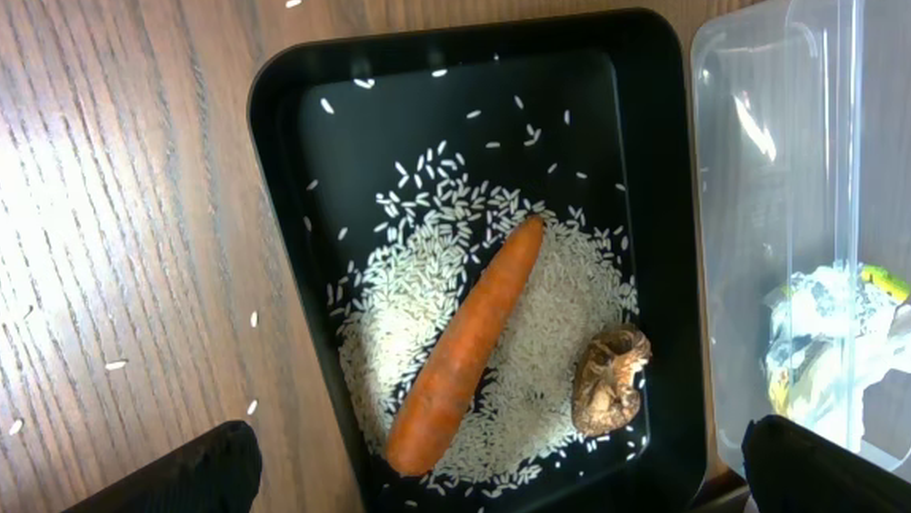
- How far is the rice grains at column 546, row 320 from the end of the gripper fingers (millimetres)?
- Something like 179mm.
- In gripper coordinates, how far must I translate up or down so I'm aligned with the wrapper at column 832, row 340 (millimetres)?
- In the gripper's own frame, the vertical correction needed to align with the wrapper at column 832, row 340 is 115mm down.
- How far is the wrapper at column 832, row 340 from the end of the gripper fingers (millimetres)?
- Something like 312mm.
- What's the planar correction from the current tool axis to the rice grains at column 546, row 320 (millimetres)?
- The gripper should go 23mm to the right and 75mm down.
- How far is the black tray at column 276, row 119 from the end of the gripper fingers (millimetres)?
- Something like 169mm.
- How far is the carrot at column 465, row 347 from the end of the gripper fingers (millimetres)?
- Something like 144mm.
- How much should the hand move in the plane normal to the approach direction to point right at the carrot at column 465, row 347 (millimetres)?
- Aligning the claw with the carrot at column 465, row 347 in the end effector's frame takes 17mm to the left and 68mm down.
